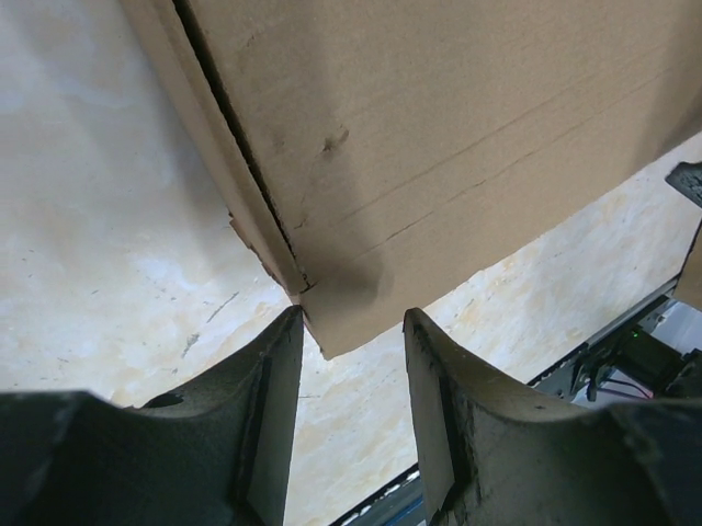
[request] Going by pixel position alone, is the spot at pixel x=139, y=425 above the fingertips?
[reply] No.
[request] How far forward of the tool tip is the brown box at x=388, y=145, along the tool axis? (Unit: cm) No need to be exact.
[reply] Something like 2 cm.
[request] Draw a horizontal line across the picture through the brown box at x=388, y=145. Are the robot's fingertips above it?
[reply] No.
